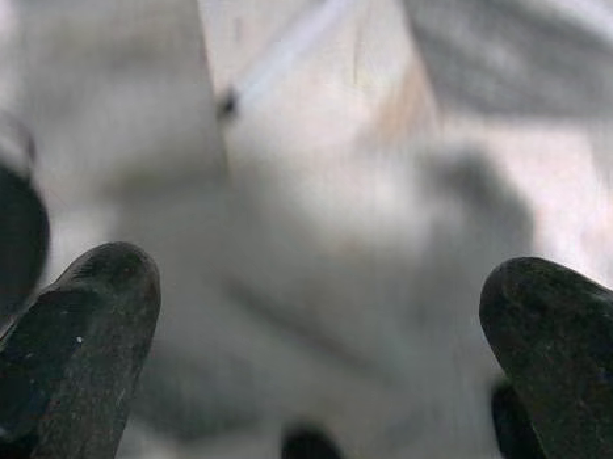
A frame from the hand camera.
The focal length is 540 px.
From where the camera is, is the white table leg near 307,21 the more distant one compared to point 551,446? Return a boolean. True
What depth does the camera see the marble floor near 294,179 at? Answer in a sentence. The marble floor near 294,179 sits about 0.712m away.
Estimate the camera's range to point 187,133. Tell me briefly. Looks like 0.730m.
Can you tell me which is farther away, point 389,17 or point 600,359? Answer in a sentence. Point 389,17 is the farther one.
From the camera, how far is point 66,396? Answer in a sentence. That's 0.060m.
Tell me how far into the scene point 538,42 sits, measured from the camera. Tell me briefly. Estimated at 0.794m.
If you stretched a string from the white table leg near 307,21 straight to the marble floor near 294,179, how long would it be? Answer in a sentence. My estimate is 0.200m.
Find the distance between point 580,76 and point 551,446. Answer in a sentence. I'd say 0.829m.
